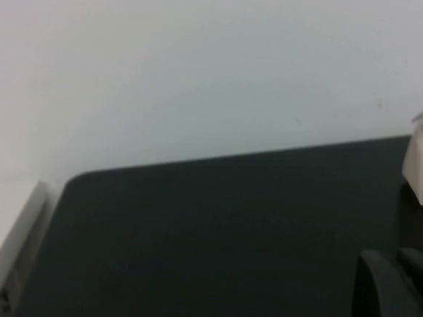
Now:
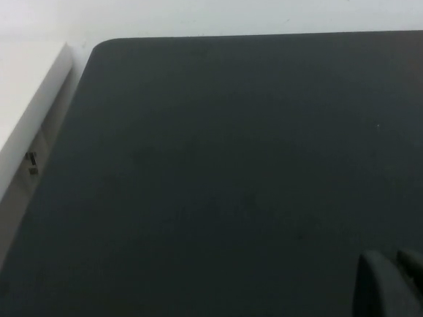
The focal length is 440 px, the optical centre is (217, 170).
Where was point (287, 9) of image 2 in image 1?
[244, 131]
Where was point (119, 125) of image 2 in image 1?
[90, 260]
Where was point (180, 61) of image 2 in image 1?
[149, 189]
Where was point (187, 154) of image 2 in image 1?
[157, 284]
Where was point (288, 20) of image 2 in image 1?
[247, 141]
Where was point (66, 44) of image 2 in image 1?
[40, 181]
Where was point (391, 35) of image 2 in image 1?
[340, 147]
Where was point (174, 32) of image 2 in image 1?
[142, 160]
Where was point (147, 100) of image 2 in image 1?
[118, 231]
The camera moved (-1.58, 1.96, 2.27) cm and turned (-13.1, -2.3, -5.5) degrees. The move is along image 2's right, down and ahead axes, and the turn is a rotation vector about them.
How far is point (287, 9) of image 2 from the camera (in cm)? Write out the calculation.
Same point in image 1: (244, 131)
Lens distortion: small
Corrected for the turn = (244, 131) rotated by (13.1, 2.3, 5.5) degrees = (272, 29)
Disparity in y = 29 − 9 = 20 px
Pixels from centre = 29 − 170 = -141 px
Depth = (focal length × move down − pixels from centre × move ahead) ÷ disparity = (440 × 1.96 − (-141) × 2.27) ÷ 20 = (862.4 − (-320.07)) ÷ 20 = 1182.47 ÷ 20 = 59.1 cm
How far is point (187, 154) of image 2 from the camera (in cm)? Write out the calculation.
Same point in image 1: (157, 284)
Lens distortion: small
Corrected for the turn = (157, 284) rotated by (13.1, 2.3, 5.5) degrees = (171, 176)
Disparity in y = 176 − 154 = 22 px
Pixels from centre = 176 − 170 = 6 px
Depth = (focal length × move down − pixels from centre × move ahead) ÷ disparity = (440 × 1.96 − 6 × 2.27) ÷ 22 = (862.4 − 13.62) ÷ 22 = 848.78 ÷ 22 = 38.6 cm
